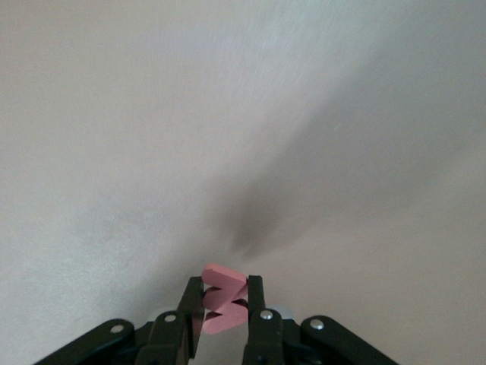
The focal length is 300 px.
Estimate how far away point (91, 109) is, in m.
0.188
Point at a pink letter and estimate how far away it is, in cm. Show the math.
Location: (222, 307)
Edges: (224, 268), (226, 329)
Size in pixels = √((226 − 224)² + (329 − 268)²) = 61 px
Physical size ≈ 3.2 cm
Distance from the camera = focal length × physical size ÷ size in pixels = 300 × 3.2 ÷ 61 = 15.7 cm
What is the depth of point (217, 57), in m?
0.186
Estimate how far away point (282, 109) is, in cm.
19.3
